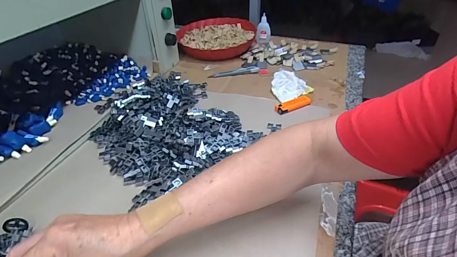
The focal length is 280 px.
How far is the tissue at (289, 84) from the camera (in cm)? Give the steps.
Edge pixels: (271, 85), (307, 85)
True size ≈ 8.4 cm
Apparent size = 307 − 271 = 36 px
Distance = focal length × true size / apparent size = 280 × 8.4 / 36 = 65.3 cm
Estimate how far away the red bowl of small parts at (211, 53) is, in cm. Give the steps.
Edge pixels: (177, 42), (256, 31)
True size ≈ 24.3 cm
Apparent size = √((256 − 177)² + (42 − 31)²) = 80 px
Distance = focal length × true size / apparent size = 280 × 24.3 / 80 = 85.0 cm
